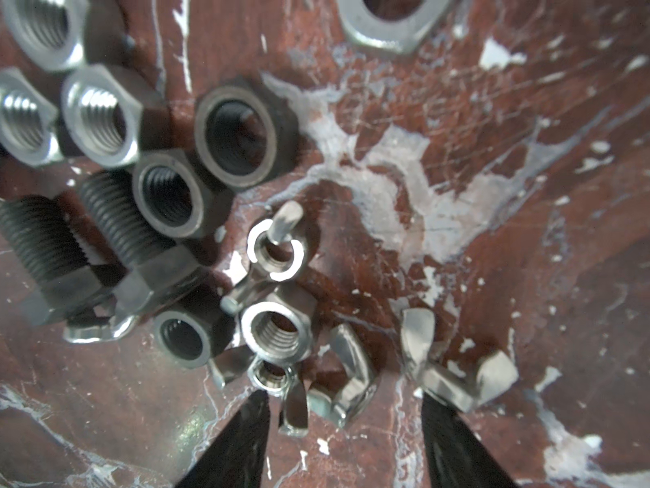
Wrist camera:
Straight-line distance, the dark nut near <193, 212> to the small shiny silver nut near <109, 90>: 3.6 cm.
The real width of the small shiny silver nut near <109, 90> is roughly 2.6 cm.
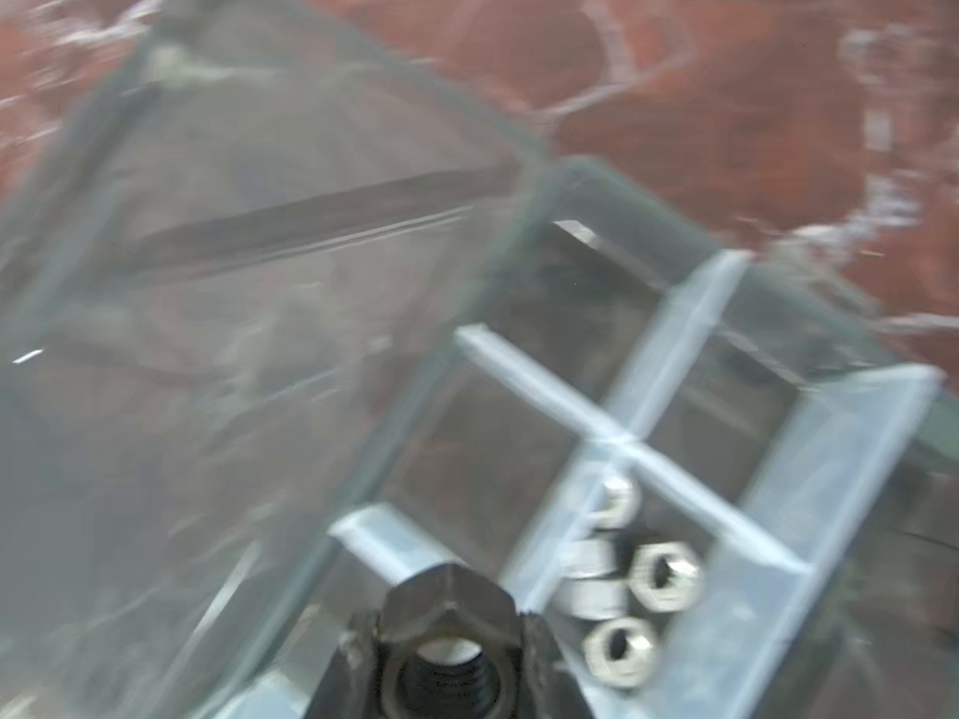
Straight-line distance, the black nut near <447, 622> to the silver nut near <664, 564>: 16.4 cm.
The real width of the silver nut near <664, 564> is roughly 2.8 cm.
